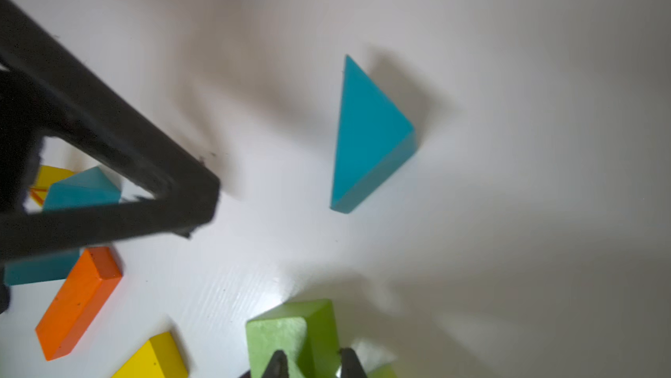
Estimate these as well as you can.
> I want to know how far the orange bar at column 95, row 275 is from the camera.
17.5 centimeters.
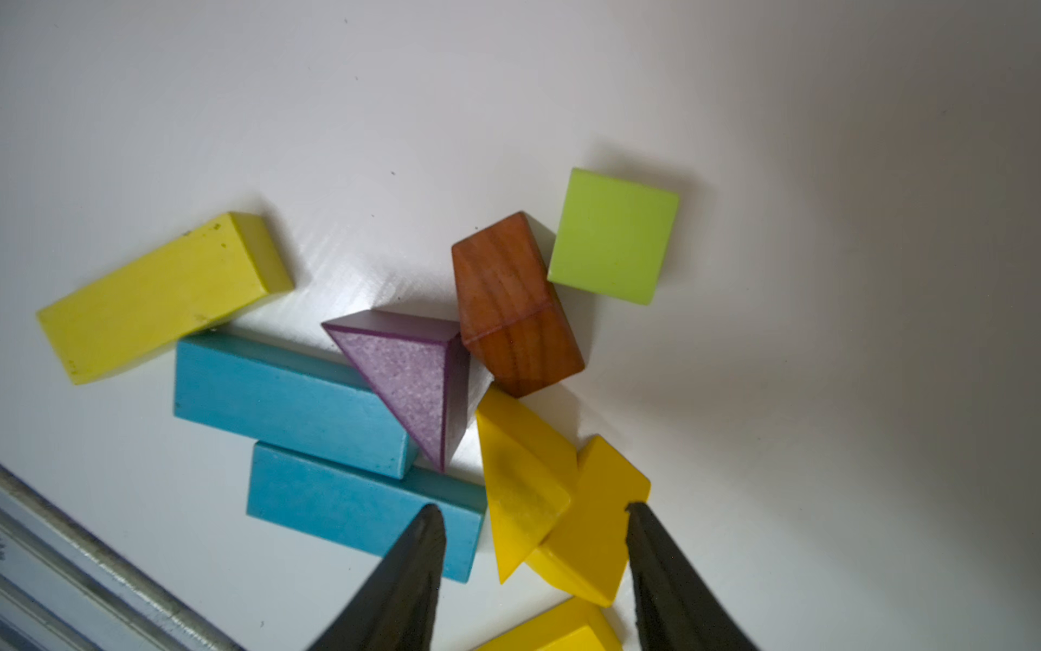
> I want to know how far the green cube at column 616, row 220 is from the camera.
10.4 centimeters.
